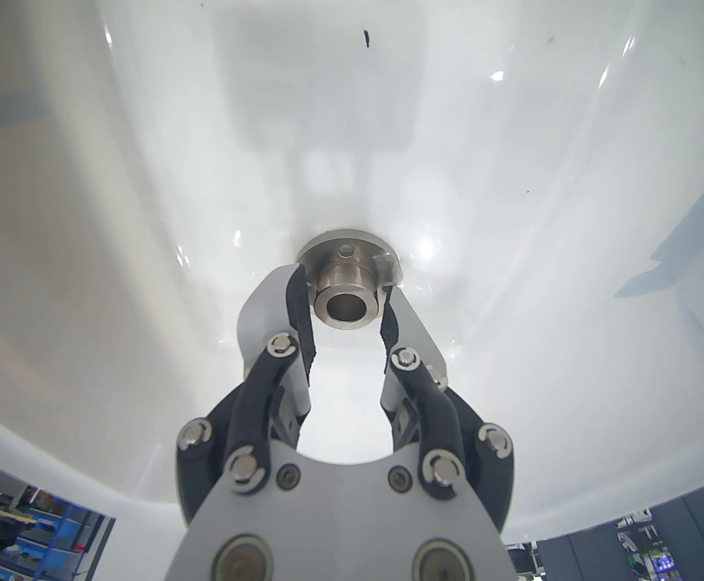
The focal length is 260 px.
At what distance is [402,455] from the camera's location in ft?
0.22

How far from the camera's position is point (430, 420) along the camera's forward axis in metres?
0.07

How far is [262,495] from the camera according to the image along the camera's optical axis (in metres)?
0.06

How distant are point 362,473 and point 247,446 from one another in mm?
29

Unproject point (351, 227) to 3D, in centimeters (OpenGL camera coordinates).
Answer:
(0.5, 3.9, -15.5)

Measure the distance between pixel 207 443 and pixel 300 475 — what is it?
27 mm

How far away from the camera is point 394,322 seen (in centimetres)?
10.8

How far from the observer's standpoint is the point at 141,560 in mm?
488

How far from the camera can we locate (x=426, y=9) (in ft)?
0.32

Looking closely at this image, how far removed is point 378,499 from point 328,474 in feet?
0.04

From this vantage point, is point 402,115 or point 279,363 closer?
point 279,363

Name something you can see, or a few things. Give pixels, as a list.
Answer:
- white tray [494, 219]
- silver flanged metal bushing [347, 287]

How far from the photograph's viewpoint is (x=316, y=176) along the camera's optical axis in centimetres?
13.8

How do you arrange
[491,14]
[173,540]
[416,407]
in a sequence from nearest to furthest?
[416,407] < [491,14] < [173,540]

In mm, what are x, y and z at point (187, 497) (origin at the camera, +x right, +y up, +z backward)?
(-38, -50, -61)

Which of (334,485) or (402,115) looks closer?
(334,485)

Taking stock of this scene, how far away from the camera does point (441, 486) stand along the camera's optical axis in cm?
6.1
